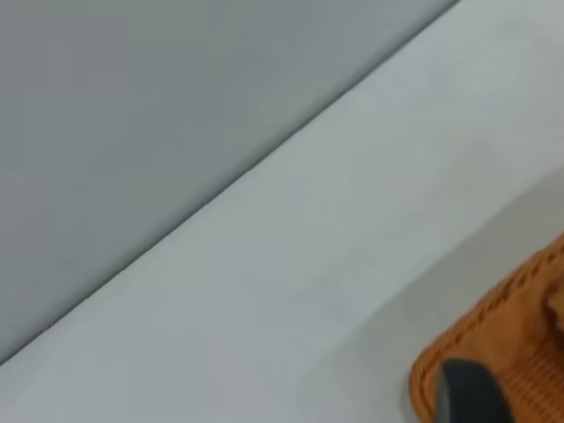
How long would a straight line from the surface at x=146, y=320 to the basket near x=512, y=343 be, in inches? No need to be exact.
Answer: 13in
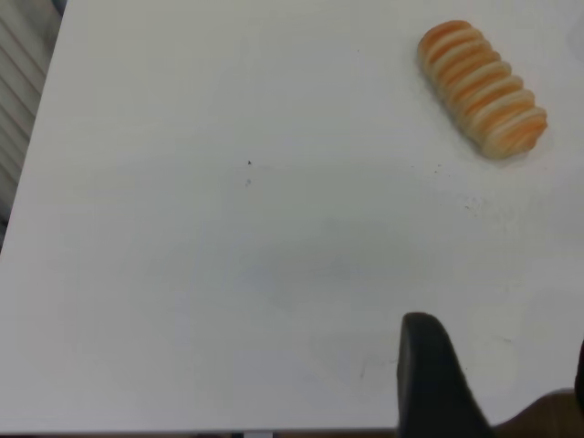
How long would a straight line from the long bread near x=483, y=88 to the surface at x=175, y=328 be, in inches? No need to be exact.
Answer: 14in
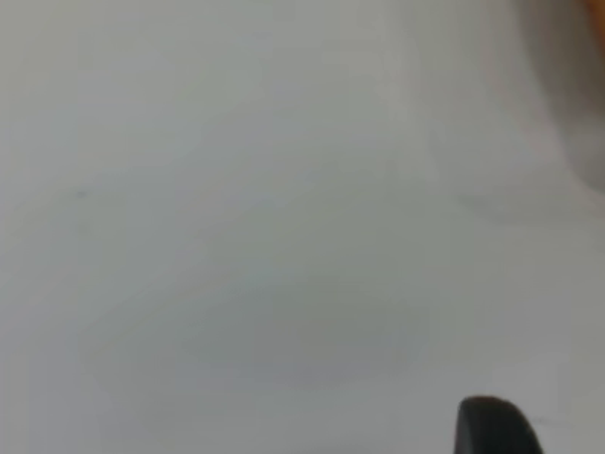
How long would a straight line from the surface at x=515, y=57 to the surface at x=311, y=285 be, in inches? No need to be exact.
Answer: 7in
